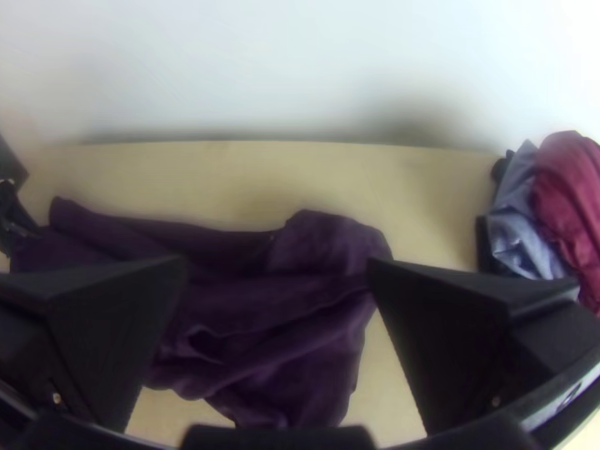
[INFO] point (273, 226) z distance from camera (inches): 14
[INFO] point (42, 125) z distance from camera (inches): 25
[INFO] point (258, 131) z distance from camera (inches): 23
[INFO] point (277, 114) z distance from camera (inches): 21
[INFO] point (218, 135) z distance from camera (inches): 24
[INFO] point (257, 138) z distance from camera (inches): 23
